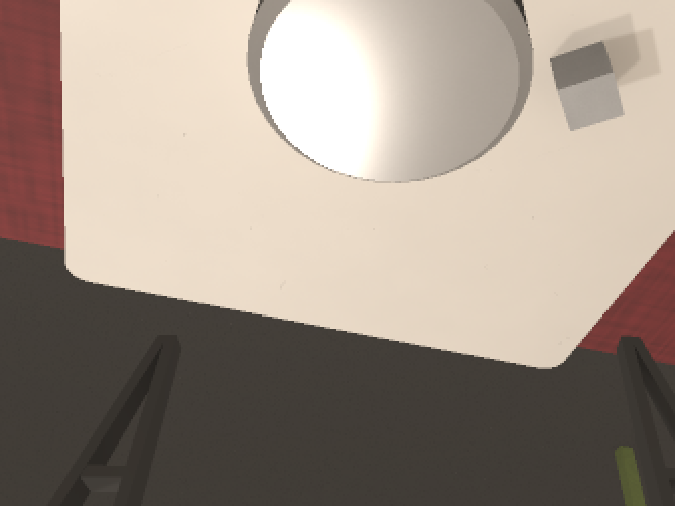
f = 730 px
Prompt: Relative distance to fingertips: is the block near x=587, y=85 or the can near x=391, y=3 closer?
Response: the can

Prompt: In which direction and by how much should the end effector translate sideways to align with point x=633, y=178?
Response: right by 0.110 m

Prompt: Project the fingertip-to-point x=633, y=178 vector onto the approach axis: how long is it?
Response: roughly 0.191 m

